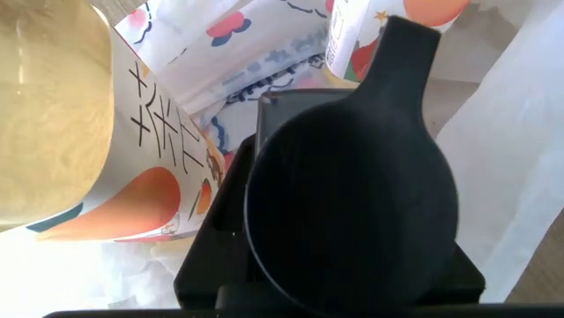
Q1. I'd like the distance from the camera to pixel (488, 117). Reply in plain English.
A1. Looks like 0.197 m.

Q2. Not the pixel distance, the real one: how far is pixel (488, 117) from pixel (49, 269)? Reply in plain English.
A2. Approximately 0.295 m.

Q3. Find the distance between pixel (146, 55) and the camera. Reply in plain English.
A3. Estimated at 0.175 m.

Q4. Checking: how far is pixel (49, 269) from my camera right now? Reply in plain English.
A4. 0.167 m or so.

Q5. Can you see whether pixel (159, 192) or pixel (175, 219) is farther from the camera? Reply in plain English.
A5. Pixel (175, 219) is more distant.

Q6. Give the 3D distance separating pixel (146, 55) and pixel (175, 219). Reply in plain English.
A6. ~0.113 m

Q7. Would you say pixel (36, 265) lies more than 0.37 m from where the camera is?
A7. no

